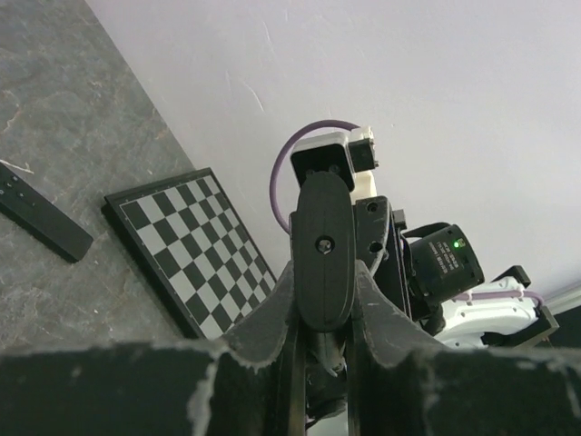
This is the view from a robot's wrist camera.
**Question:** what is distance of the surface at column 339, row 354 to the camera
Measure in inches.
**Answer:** 4.1 inches.

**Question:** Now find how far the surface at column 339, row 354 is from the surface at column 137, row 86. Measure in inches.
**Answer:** 28.7 inches.

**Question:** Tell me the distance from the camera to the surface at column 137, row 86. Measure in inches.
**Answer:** 28.4 inches.

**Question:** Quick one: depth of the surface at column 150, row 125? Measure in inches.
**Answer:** 27.3 inches.

